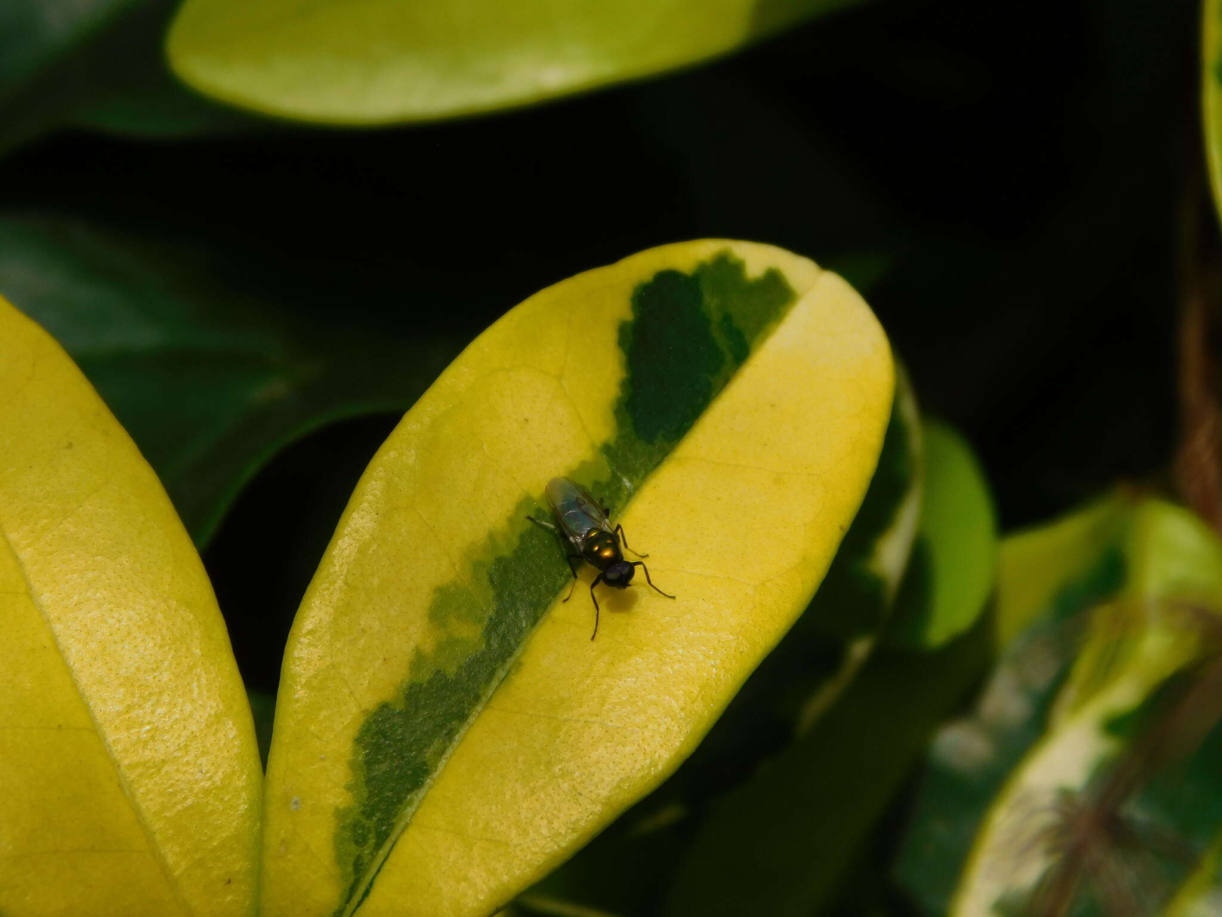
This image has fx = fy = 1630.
[request] What is the depth value of the fly (inches)? Digits only.
[reply] 2.7
[request] Calculate the distance from the blurred green leaf seen at (947, 547) to the fly seen at (592, 539). [inches] Digits only.
[reply] 1.0
[request] Tell me the distance from the viewpoint to the blurred green leaf seen at (947, 547). [inches] Digits only.
[reply] 3.4
[request] How far off is the spot at pixel (1122, 427) from whoever took this picture (inches)? Digits only.
[reply] 4.3
